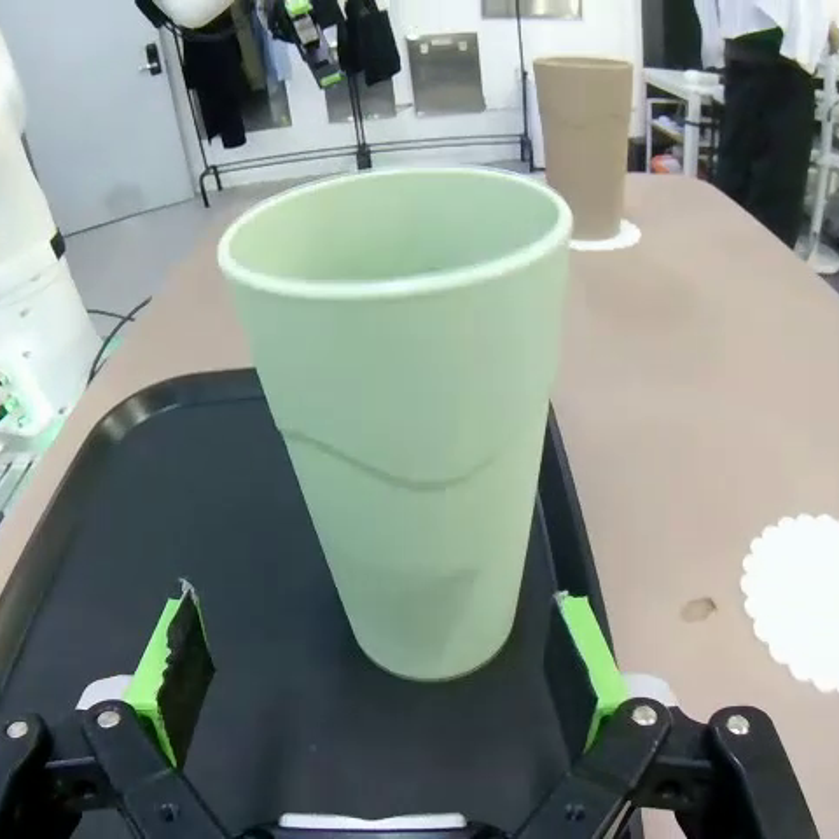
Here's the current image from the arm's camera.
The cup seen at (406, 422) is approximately 0.072 m in width.
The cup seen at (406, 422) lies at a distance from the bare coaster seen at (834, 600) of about 0.217 m.
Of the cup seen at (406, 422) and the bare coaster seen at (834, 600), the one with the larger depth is the bare coaster.
